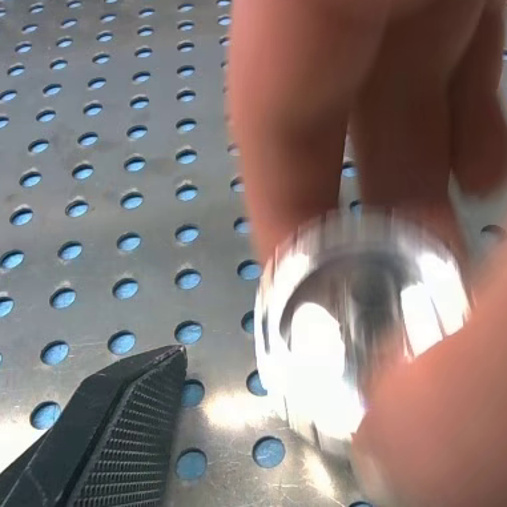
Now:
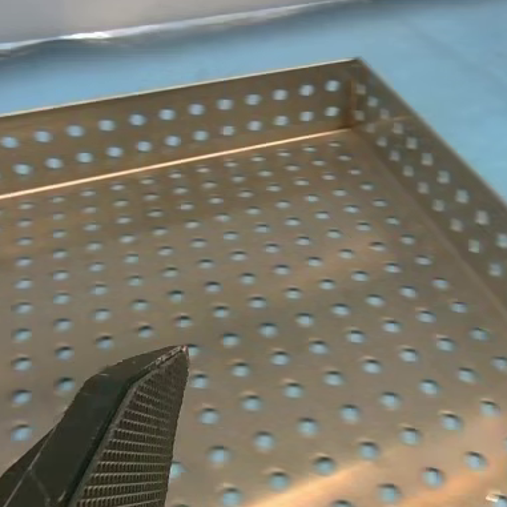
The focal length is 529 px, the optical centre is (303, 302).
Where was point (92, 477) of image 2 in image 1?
on the gripper
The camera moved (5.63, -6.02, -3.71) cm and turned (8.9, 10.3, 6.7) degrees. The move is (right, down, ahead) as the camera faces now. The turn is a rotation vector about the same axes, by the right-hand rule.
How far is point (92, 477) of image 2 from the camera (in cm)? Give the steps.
Match in image 1: it moves with the camera, so can't triangulate
Depth ≈ 6.1 cm
